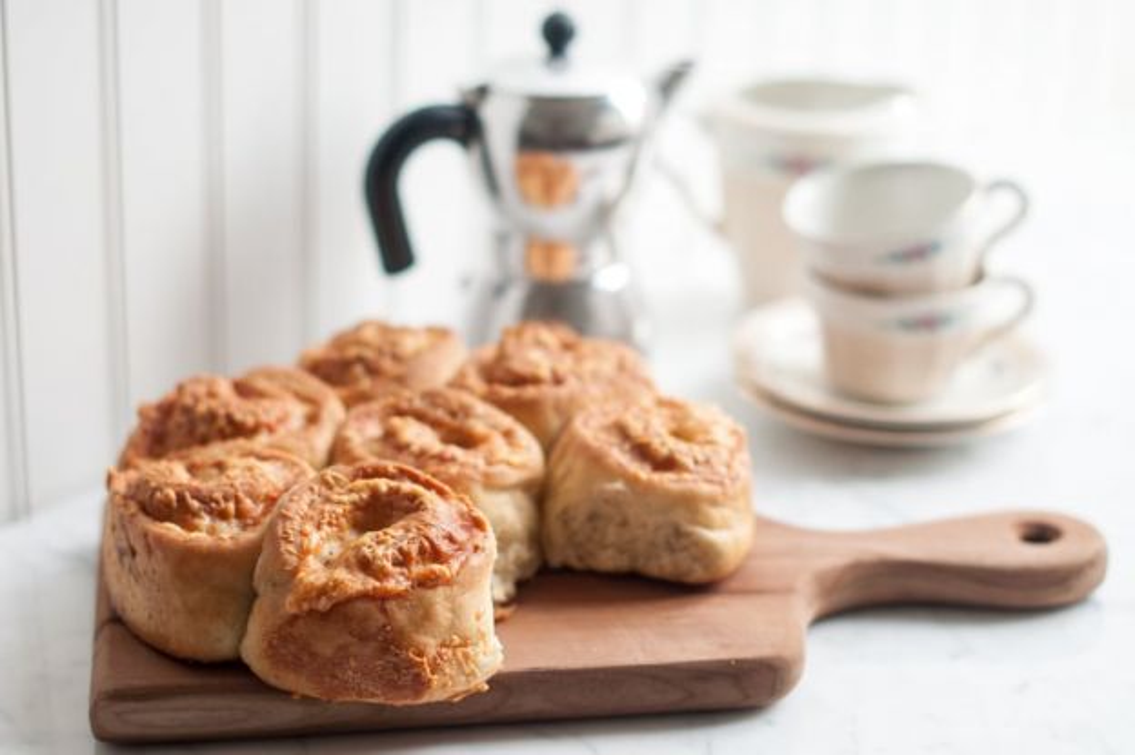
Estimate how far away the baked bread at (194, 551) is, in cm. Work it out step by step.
Opposite edges: (207, 445), (207, 662)
Real size ~ 7.3 cm
Size in the image = 662 - 445 = 217 px
Focal length ~ 2540 px
Depth = focal length * real size / size in the image = 2540 * 7.3 / 217 = 85.4 cm
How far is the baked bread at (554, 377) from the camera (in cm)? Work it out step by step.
Opposite edges: (454, 380), (655, 388)
Real size ~ 7.8 cm
Size in the image = sqrt((655 - 454)**2 + (388 - 380)**2) = 201 px
Depth = focal length * real size / size in the image = 2540 * 7.8 / 201 = 98.6 cm
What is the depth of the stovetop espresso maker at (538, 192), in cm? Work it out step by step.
Opposite edges: (557, 10), (557, 322)
Real size ~ 13.3 cm
Size in the image = 322 - 10 = 312 px
Depth = focal length * real size / size in the image = 2540 * 13.3 / 312 = 108.3 cm
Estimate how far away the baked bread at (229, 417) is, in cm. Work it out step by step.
Opposite edges: (137, 413), (345, 416)
Real size ~ 7.7 cm
Size in the image = sqrt((345 - 137)**2 + (416 - 413)**2) = 208 px
Depth = focal length * real size / size in the image = 2540 * 7.7 / 208 = 94.0 cm
